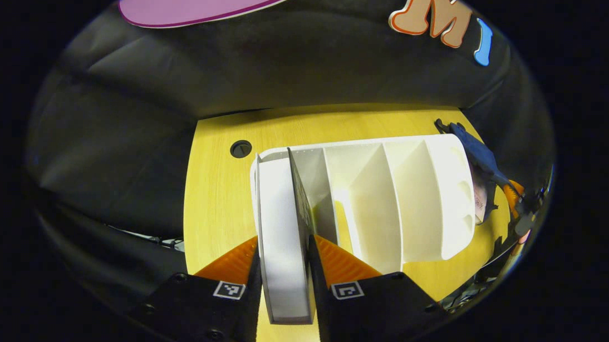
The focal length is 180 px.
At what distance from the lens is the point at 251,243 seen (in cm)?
12.7

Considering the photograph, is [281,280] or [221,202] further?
[221,202]

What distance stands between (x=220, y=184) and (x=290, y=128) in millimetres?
239

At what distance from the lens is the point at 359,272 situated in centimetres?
8.6

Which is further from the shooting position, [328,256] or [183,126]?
[183,126]

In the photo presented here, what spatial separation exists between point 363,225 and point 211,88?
1.342 feet

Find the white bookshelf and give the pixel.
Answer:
(410, 193)

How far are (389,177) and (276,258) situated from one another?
187 millimetres

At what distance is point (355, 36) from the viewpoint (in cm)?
19.4

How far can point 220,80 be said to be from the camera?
0.24 metres

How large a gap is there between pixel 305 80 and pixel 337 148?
0.18m

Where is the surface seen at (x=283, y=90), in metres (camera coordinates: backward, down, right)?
(-0.315, -0.178, -0.038)

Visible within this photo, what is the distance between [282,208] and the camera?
125 millimetres

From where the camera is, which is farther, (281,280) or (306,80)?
(306,80)

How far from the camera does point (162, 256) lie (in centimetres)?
38.2

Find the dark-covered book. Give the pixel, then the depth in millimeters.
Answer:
(283,248), 111 millimeters

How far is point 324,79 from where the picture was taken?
302mm

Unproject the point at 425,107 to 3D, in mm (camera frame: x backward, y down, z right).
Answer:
(-512, -258, 457)

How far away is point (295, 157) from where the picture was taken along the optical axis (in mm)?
217
